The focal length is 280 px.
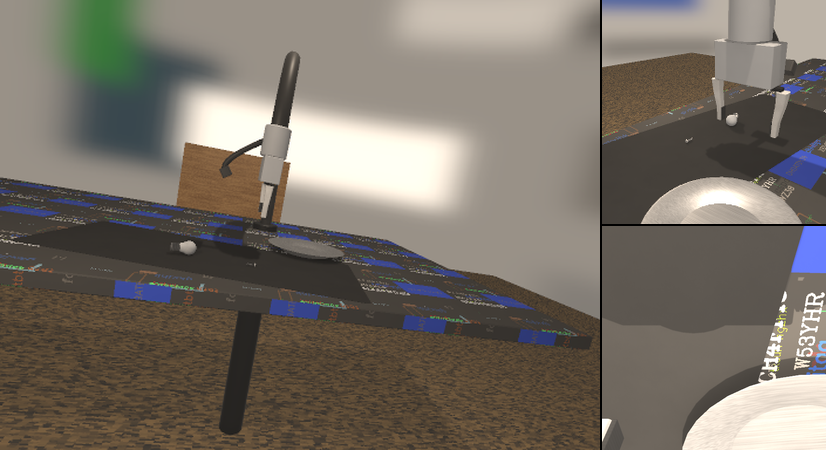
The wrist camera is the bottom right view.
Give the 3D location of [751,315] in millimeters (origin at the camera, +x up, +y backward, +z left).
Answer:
(16, -190, -26)

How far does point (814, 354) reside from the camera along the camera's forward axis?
0.672 ft

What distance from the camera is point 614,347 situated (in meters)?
0.212

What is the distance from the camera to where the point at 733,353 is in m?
0.209

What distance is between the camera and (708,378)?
224 mm

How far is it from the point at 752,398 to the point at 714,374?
35 millimetres

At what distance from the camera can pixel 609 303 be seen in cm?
19.2

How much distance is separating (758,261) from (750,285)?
0.016 metres

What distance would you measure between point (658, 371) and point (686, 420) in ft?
0.192

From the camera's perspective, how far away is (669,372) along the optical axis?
8.75 inches

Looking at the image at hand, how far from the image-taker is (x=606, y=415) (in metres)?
0.253

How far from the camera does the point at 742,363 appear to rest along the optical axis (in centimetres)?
21.3

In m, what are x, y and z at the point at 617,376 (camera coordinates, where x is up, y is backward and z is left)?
(-0.031, -0.228, 0.076)

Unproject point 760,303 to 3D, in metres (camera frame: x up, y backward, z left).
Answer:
(0.023, -0.185, -0.031)

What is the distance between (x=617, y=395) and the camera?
23.9 cm
